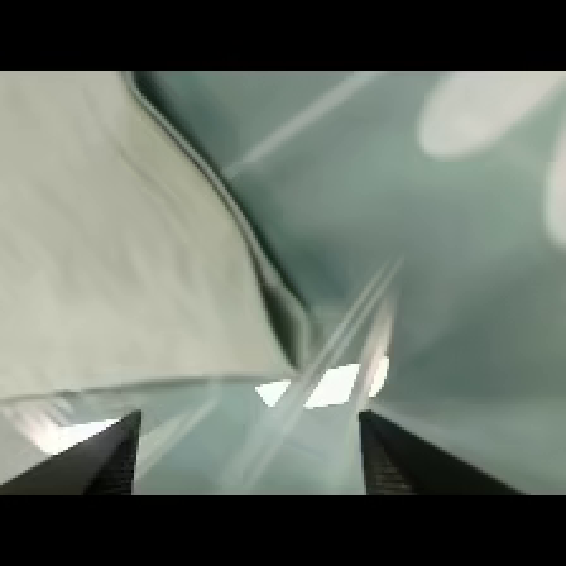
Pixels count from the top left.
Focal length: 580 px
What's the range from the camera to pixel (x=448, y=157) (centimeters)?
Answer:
11.9 centimeters
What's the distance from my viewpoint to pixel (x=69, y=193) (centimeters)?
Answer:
19.2 centimeters
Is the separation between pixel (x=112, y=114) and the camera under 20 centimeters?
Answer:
yep
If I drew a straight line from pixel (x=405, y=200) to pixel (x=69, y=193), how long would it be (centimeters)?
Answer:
11.3 centimeters
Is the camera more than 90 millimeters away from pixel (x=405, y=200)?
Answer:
yep
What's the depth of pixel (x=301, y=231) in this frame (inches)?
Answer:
6.0 inches
